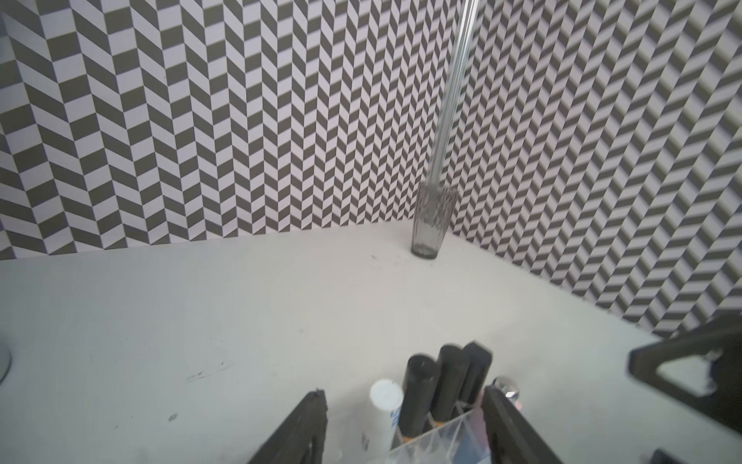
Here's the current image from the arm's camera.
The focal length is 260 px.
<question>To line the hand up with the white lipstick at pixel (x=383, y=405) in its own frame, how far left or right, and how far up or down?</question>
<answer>left: 0.6 cm / down: 4.4 cm</answer>
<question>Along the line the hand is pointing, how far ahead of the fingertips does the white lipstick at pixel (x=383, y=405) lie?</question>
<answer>2.6 cm</answer>
